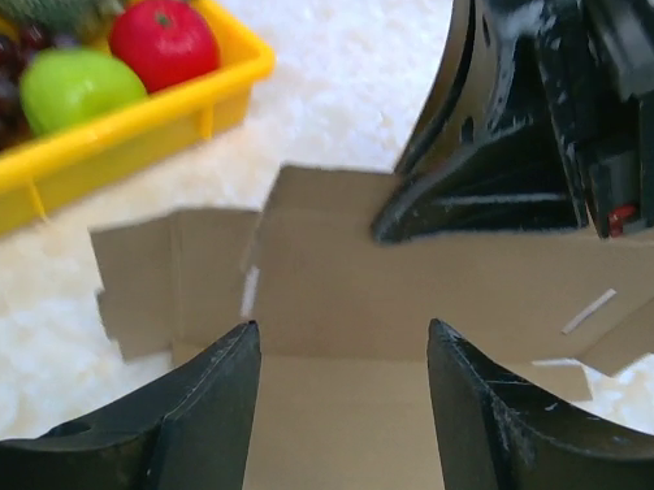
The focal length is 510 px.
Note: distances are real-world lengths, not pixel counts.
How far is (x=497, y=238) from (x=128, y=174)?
0.250 meters

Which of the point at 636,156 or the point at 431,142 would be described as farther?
the point at 431,142

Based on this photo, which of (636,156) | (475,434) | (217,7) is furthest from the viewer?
(217,7)

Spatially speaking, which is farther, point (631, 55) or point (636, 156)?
point (636, 156)

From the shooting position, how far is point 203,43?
1.172ft

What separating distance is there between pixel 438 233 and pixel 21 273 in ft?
0.793

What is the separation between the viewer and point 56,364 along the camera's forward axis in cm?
27.1

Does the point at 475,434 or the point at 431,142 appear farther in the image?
the point at 431,142

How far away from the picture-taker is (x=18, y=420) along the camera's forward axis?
25.1 cm

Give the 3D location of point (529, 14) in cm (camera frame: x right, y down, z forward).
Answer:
(4.2, -4.7, 10.5)

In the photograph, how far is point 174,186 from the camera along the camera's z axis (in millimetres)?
359

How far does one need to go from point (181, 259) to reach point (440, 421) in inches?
5.24

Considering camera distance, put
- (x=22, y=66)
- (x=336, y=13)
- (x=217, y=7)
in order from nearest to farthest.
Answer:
(x=22, y=66) < (x=217, y=7) < (x=336, y=13)

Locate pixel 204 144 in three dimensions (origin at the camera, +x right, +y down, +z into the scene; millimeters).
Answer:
(-92, -75, 389)

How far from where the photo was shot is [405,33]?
21.75 inches

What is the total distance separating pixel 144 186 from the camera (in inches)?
13.88

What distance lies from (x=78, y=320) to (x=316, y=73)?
0.994 feet

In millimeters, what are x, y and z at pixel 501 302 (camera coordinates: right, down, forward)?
(94, 31, 271)

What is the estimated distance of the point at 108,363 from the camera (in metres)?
0.278

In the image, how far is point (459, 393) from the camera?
104 millimetres

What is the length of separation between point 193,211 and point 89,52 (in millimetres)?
192

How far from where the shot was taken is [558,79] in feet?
0.383

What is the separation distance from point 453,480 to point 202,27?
0.341m
